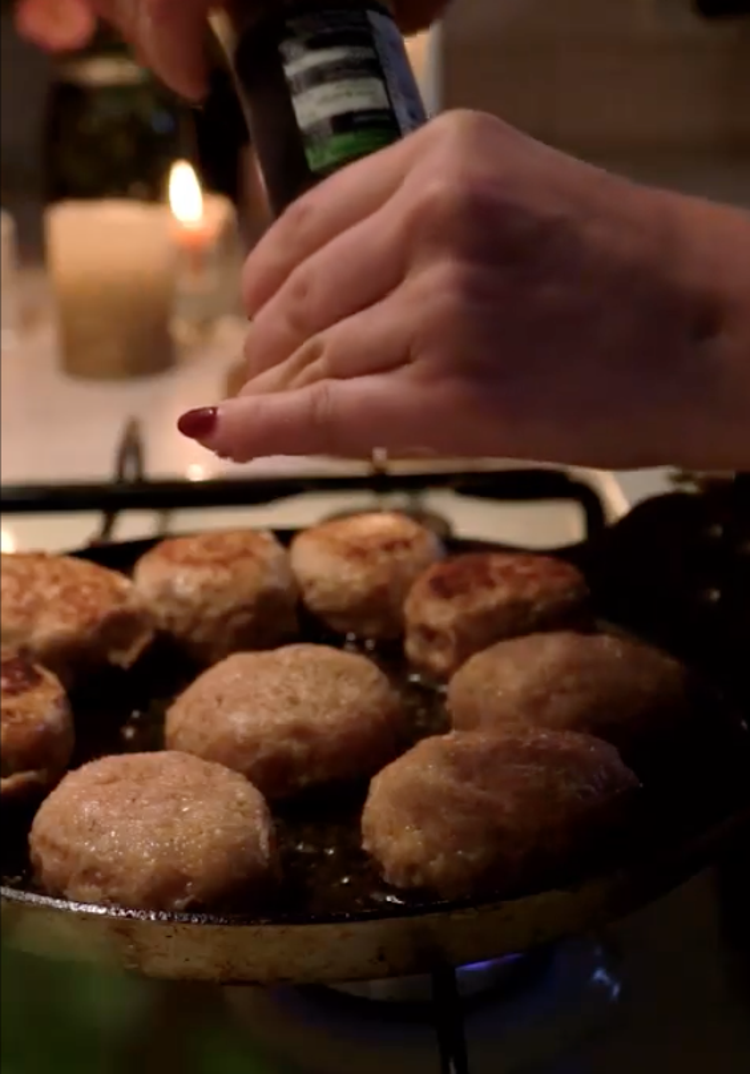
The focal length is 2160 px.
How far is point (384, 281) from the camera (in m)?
0.533
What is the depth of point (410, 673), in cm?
74.2
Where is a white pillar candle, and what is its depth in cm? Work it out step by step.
Position in the image: (112, 286)
Endpoints: (101, 201), (123, 378)
Size in the image = sqrt((123 - 101)^2 + (378 - 201)^2) = 178 px
Physical size: about 8.9 cm
Distance = focal length * physical size / size in the image = 2160 * 8.9 / 178 = 108.0 cm
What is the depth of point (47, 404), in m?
1.056
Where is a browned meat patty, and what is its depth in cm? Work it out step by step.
Position in the image: (492, 808)
Endpoints: (365, 835), (636, 779)
Size in the image = sqrt((636 - 365)^2 + (835 - 779)^2) = 277 px
Physical size: about 7.8 cm
Distance = focal length * physical size / size in the image = 2160 * 7.8 / 277 = 60.8 cm
